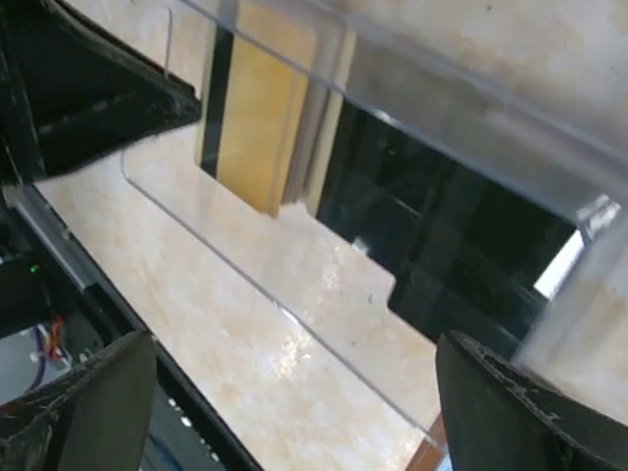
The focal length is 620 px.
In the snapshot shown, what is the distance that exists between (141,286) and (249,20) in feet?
0.807

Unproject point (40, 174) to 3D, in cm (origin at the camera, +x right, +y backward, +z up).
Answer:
(-10.6, -24.1, 2.4)

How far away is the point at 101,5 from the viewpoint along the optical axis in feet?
1.239

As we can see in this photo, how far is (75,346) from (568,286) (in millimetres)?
447

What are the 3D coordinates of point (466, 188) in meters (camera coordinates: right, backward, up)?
(0.057, -0.234, 0.017)

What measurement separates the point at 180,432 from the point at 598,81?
0.394 meters

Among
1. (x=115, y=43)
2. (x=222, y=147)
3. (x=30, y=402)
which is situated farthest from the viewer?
(x=222, y=147)

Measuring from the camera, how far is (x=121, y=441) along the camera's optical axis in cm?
11.8

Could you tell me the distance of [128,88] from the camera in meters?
0.260

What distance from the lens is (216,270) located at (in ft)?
1.236

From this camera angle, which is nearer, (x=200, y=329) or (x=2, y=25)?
(x=2, y=25)

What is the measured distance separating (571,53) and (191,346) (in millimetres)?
310

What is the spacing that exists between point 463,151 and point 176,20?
0.184 meters

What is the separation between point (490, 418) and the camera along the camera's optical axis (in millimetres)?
107

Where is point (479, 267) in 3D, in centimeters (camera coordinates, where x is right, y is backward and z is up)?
(6.5, -24.3, -1.3)

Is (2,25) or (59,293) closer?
(2,25)

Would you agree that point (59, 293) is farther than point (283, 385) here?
Yes

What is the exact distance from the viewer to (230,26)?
27.4cm

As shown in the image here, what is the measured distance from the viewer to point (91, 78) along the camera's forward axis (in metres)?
0.247

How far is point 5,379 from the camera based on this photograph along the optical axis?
2.449 ft

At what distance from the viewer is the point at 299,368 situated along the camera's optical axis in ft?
1.142

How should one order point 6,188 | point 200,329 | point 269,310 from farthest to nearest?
1. point 200,329
2. point 269,310
3. point 6,188

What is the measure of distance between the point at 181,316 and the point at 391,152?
0.749 ft
